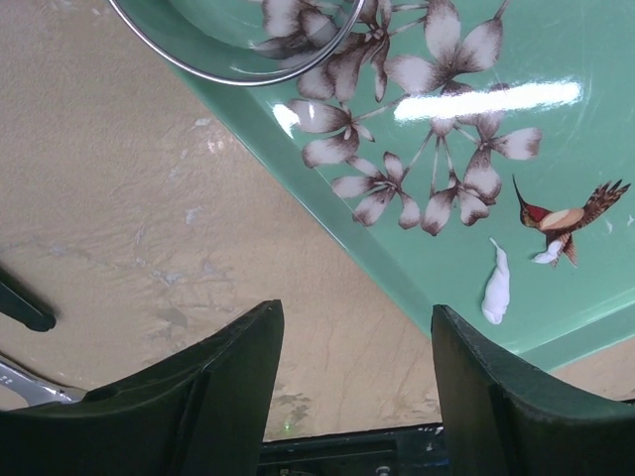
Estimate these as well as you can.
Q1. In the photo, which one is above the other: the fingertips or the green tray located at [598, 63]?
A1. the green tray located at [598, 63]

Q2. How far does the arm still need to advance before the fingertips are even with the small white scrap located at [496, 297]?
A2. 7.0 cm

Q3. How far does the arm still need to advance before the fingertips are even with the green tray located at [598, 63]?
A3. 10.1 cm

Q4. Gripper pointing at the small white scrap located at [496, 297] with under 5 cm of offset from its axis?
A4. no

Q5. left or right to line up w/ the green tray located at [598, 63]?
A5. right

